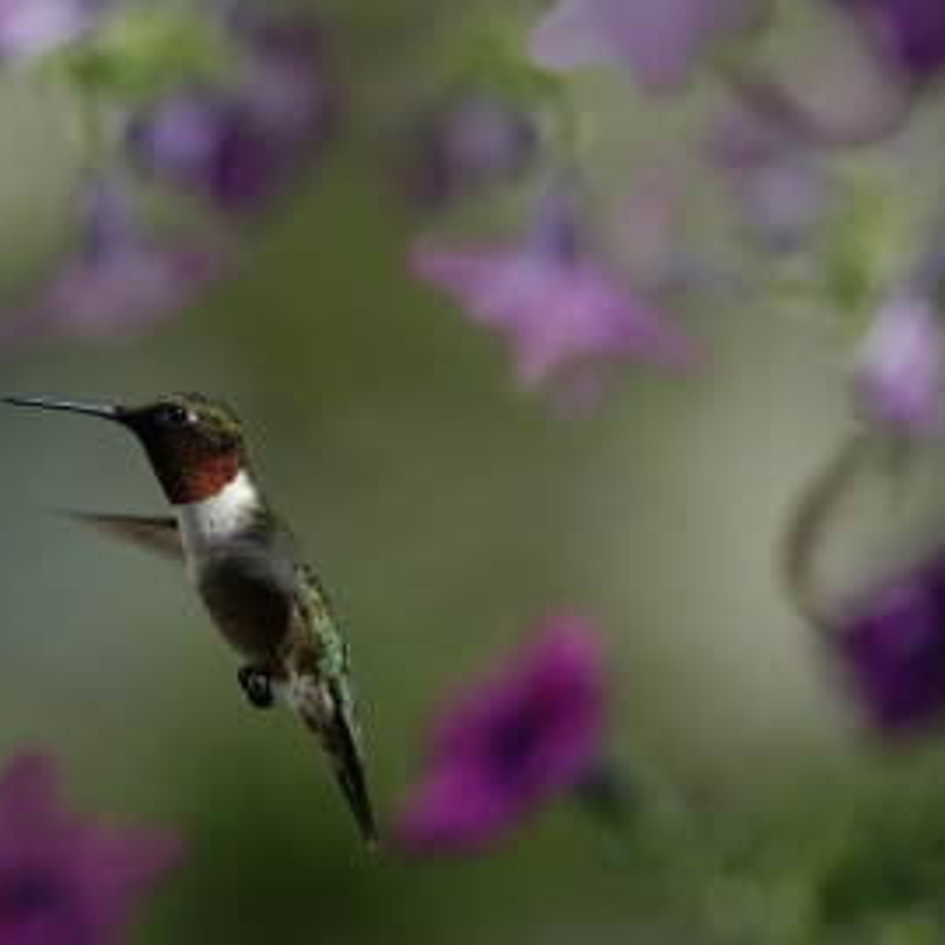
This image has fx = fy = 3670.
Q: Quick one: the hummingbird at pixel (243, 572) or the blurred flower at pixel (551, 306), which is farther out from the camera?
A: The blurred flower, I'd say.
Q: In three-dimensional space, how far apart are the hummingbird at pixel (243, 572) and the blurred flower at pixel (551, 306)? [inches] A rough figure will do.
A: The distance is about 7 inches.
